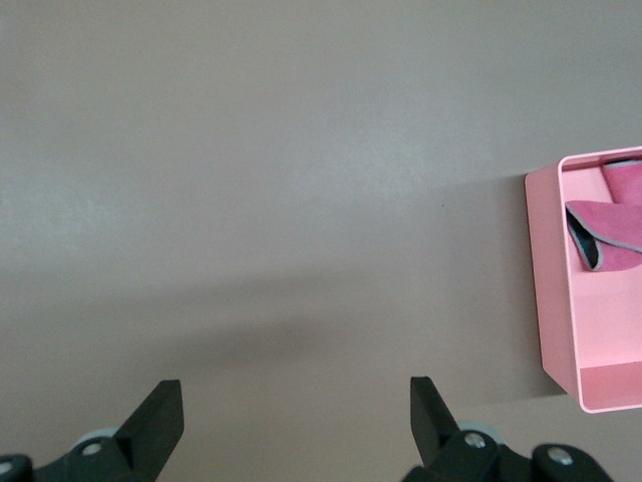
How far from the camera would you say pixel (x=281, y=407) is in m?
0.583m
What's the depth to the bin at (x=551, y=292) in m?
0.516m
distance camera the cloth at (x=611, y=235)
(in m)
0.527m
